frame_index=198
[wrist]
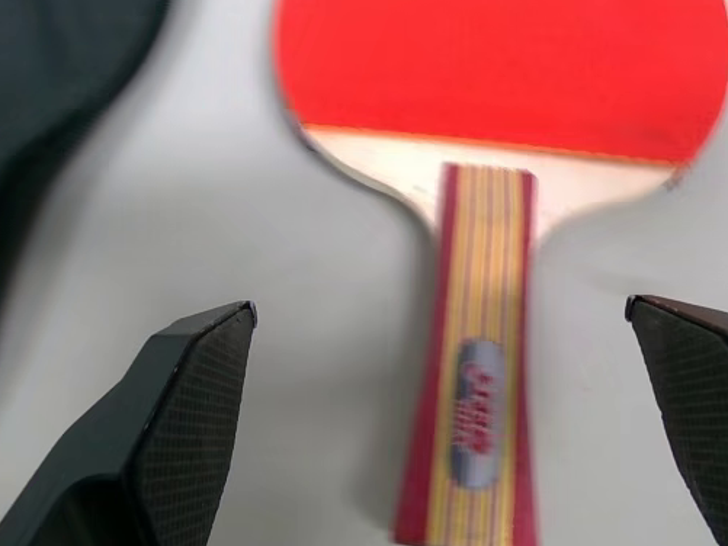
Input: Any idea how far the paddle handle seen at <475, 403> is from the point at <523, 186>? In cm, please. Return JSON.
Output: {"estimate_cm": 5.8}
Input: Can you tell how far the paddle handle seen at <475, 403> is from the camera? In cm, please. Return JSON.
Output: {"estimate_cm": 13.0}
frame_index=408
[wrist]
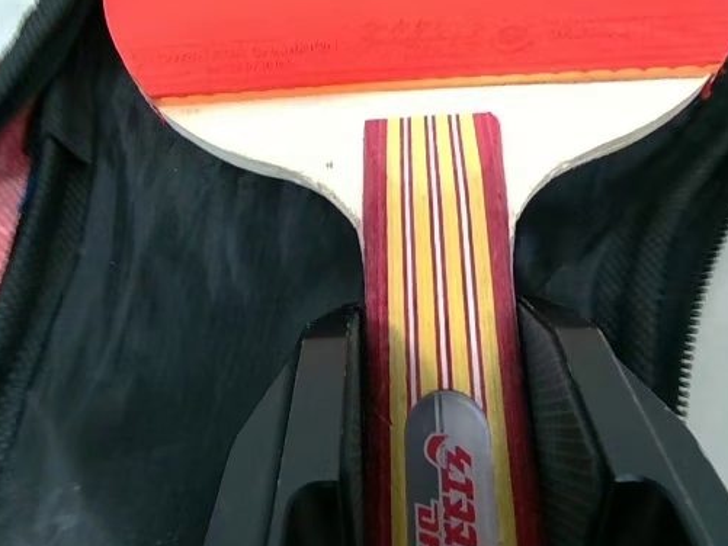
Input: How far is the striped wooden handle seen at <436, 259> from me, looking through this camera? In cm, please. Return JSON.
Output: {"estimate_cm": 9.1}
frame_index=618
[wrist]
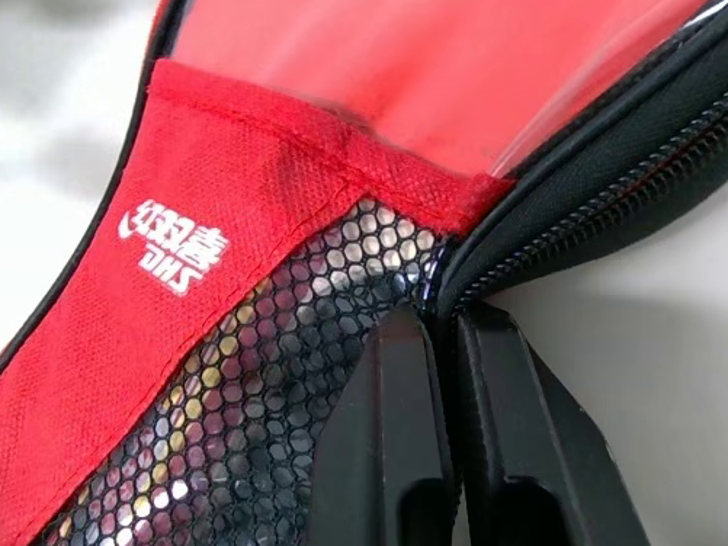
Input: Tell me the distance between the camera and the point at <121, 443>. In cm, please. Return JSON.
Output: {"estimate_cm": 11.3}
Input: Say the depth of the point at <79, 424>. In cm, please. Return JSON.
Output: {"estimate_cm": 12.0}
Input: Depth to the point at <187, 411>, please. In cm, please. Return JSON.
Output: {"estimate_cm": 10.4}
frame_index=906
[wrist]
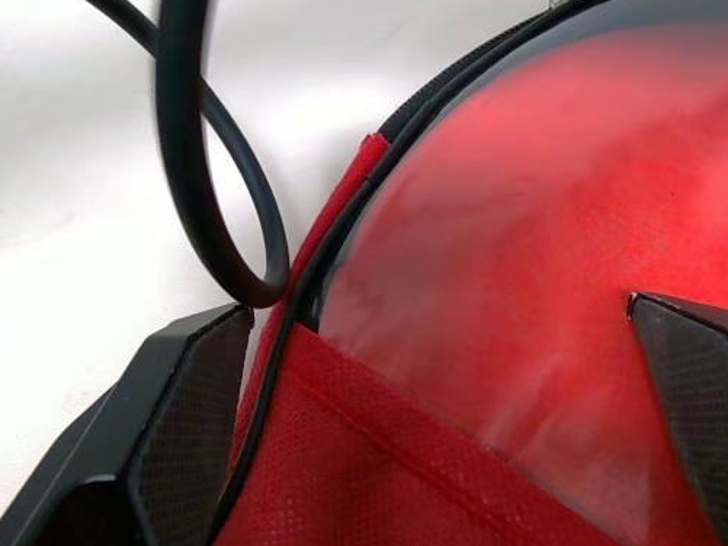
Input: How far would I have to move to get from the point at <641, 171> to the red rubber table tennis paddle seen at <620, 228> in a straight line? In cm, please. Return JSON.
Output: {"estimate_cm": 1.5}
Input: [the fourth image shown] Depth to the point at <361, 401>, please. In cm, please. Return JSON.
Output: {"estimate_cm": 9.9}
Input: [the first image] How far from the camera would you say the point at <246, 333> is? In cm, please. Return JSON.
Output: {"estimate_cm": 10.2}
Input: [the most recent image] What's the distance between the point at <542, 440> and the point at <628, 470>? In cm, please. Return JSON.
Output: {"estimate_cm": 1.4}
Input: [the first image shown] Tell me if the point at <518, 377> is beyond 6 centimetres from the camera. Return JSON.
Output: {"estimate": true}
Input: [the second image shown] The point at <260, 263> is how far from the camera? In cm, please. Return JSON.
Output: {"estimate_cm": 13.1}
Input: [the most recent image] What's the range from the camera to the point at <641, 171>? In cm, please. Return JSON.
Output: {"estimate_cm": 12.1}
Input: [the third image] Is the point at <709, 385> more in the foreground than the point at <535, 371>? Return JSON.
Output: {"estimate": false}
